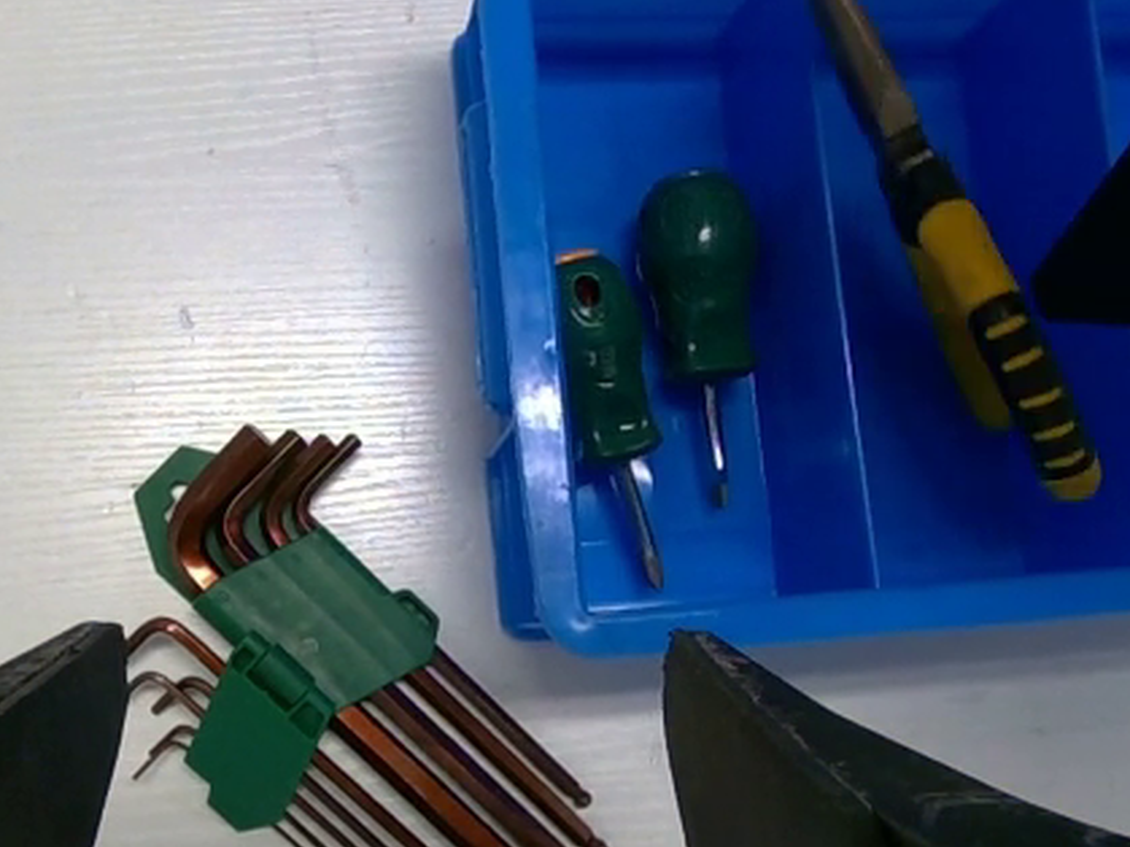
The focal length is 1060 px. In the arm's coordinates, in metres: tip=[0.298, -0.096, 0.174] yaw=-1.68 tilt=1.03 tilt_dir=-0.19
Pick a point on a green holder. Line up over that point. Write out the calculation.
Green holder: pixel (319, 637)
Where the gripper would land: (335, 669)
Offset right in the picture: about -0.004 m
Offset up in the picture: about 0.009 m
Picture right, in the arm's axes = (cos(yaw), sin(yaw)) = (cos(-1.68), sin(-1.68)) = (-0.109, -0.994)
Picture up, in the arm's axes = (-sin(yaw), cos(yaw)) = (0.994, -0.109)
Move = offset right * picture right + offset up * picture up = -0.004 * (-0.109, -0.994) + 0.009 * (0.994, -0.109) = (0.009, 0.003) m
Goal = tip + move = (0.298, -0.096) + (0.009, 0.003) = (0.307, -0.093) m
Length of the move = sqrt(0.009^2 + 0.003^2) = 0.009 m
Already lined up (within 0.02 m)? 0.009 < 0.02, so yes
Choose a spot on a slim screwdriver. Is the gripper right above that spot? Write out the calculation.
Slim screwdriver: pixel (600, 314)
Where the gripper would land: (335, 669)
Offset right in the picture: about 0.070 m
Offset up in the picture: about 0.096 m
Picture right, in the arm's axes = (cos(yaw), sin(yaw)) = (cos(-1.68), sin(-1.68)) = (-0.109, -0.994)
Picture up, in the arm's axes = (-sin(yaw), cos(yaw)) = (0.994, -0.109)
Move = offset right * picture right + offset up * picture up = 0.070 * (-0.109, -0.994) + 0.096 * (0.994, -0.109) = (0.088, -0.080) m
Goal = tip + move = (0.298, -0.096) + (0.088, -0.080) = (0.386, -0.176) m
Length of the move = sqrt(0.088^2 + (-0.080)^2) = 0.119 m
Lined up (within 0.02 m)? 0.119 >= 0.02, so no
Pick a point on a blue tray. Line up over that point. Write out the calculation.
Blue tray: pixel (637, 49)
Where the gripper would land: (335, 669)
Offset right in the picture: about 0.091 m
Offset up in the picture: about 0.193 m
Picture right, in the arm's axes = (cos(yaw), sin(yaw)) = (cos(-1.68), sin(-1.68)) = (-0.109, -0.994)
Picture up, in the arm's axes = (-sin(yaw), cos(yaw)) = (0.994, -0.109)
Move = offset right * picture right + offset up * picture up = 0.091 * (-0.109, -0.994) + 0.193 * (0.994, -0.109) = (0.182, -0.111) m
Goal = tip + move = (0.298, -0.096) + (0.182, -0.111) = (0.480, -0.207) m
Length of the move = sqrt(0.182^2 + (-0.111)^2) = 0.213 m
Already lined up (within 0.02 m)? 0.213 >= 0.02, so no
